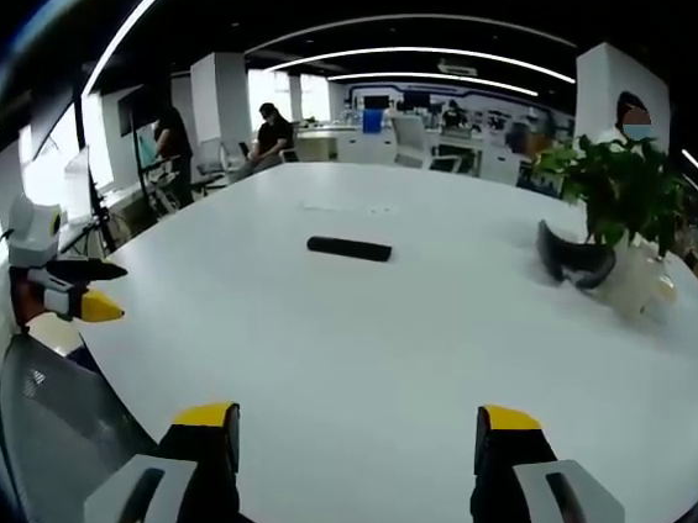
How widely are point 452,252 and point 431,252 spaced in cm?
4.1

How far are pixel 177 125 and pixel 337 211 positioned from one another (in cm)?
213.3

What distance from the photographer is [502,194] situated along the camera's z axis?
77.6cm

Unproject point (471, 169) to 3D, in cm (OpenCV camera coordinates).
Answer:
(112.9, -88.2, 214.6)

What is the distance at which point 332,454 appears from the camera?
0.17m

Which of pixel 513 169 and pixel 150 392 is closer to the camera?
pixel 150 392

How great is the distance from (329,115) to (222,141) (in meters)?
3.30

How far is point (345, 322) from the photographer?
312 millimetres

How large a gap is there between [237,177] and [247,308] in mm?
2631

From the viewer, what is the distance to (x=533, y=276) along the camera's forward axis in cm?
37.3

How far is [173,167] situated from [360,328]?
2.33 metres

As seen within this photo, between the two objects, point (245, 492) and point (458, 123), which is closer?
point (245, 492)

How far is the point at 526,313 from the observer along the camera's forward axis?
0.30m

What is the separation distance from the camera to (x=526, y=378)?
218mm

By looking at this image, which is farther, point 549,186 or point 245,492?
point 549,186

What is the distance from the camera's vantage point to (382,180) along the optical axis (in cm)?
85.9

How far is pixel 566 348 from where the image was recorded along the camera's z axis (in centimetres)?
23.9

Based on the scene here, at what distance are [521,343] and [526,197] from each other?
75.0 cm

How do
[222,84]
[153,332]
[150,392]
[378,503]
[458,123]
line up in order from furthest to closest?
[458,123]
[222,84]
[153,332]
[150,392]
[378,503]

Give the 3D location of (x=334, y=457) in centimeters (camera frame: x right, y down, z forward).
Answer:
(-1.4, 16.2, 17.3)

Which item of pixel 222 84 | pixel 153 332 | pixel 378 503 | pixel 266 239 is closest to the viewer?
pixel 378 503

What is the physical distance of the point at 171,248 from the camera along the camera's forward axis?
0.53 m

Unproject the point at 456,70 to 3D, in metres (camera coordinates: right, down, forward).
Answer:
(1.980, -3.693, 3.672)
